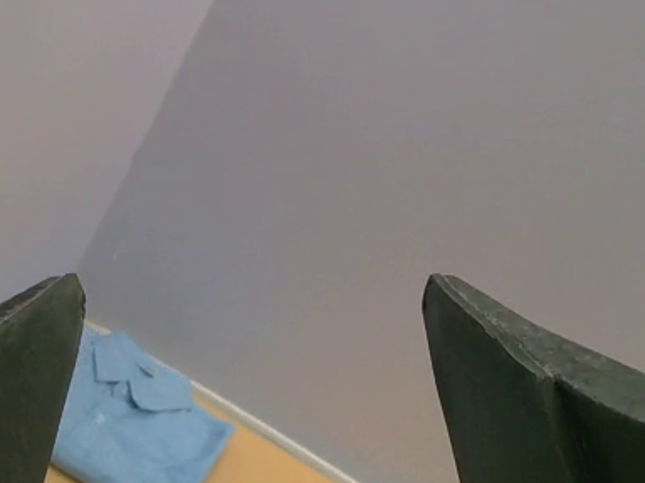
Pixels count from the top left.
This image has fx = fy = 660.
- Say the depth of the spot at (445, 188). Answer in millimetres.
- Depth: 824 millimetres.
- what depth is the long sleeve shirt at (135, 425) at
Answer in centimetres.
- Its depth is about 81.1 centimetres.
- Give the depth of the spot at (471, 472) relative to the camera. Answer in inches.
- The spot at (471, 472) sits about 4.8 inches away.
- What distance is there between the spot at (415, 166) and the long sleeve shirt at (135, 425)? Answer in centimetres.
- Just about 47.3 centimetres.
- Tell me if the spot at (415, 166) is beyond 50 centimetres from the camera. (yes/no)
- yes
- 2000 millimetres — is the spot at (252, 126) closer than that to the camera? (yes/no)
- yes
